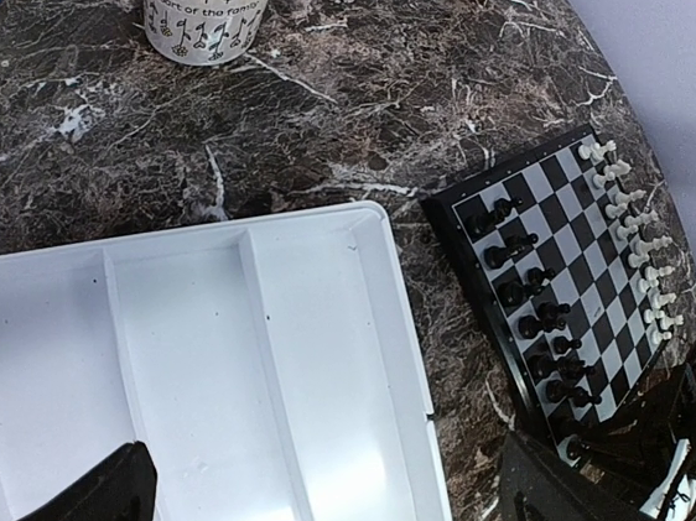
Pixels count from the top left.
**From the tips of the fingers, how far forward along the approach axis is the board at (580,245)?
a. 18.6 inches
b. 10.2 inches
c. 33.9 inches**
b. 10.2 inches

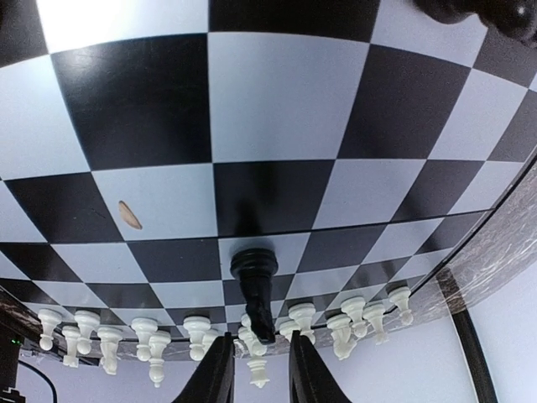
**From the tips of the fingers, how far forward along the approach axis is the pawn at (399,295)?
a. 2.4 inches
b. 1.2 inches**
a. 2.4 inches

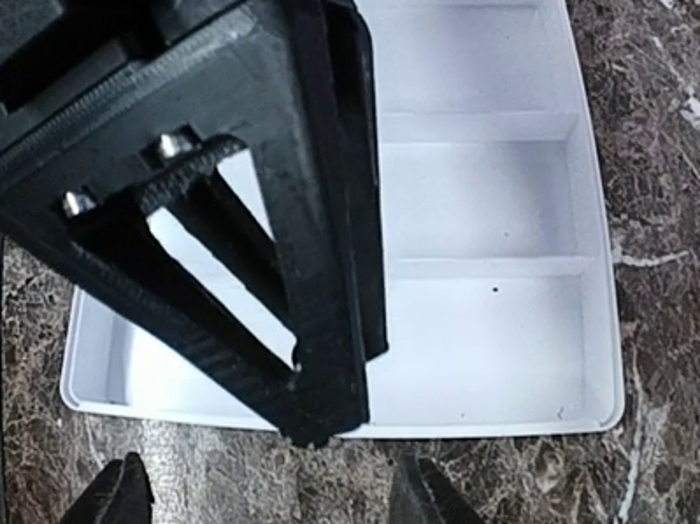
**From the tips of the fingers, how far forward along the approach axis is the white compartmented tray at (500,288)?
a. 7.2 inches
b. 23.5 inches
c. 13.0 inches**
a. 7.2 inches

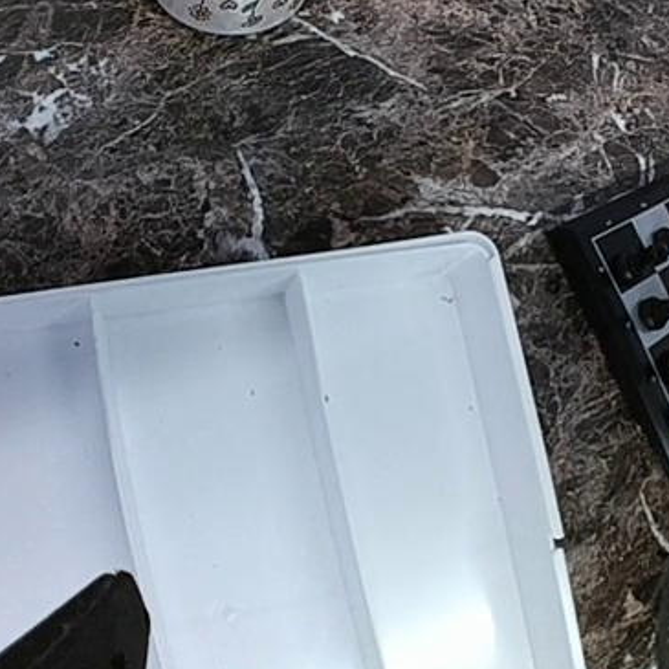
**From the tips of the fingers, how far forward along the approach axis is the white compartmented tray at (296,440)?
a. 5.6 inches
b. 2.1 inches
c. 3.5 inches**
a. 5.6 inches

